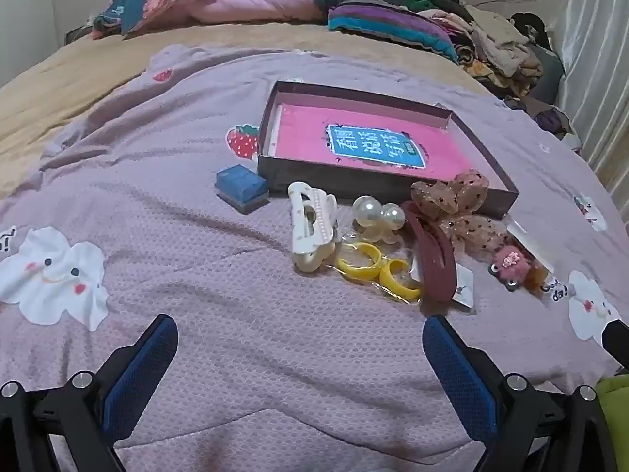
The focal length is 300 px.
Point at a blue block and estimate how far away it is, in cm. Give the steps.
Pixel: (238, 184)
Opposite edges: (229, 203), (252, 172)
Size in pixels = √((252 - 229)² + (203 - 172)²) = 39 px
Actual size ≈ 3.5 cm
Distance = focal length × actual size / size in pixels = 300 × 3.5 / 39 = 26.9 cm
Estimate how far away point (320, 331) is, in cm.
19.4
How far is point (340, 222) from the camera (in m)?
0.267
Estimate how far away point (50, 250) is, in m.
0.204
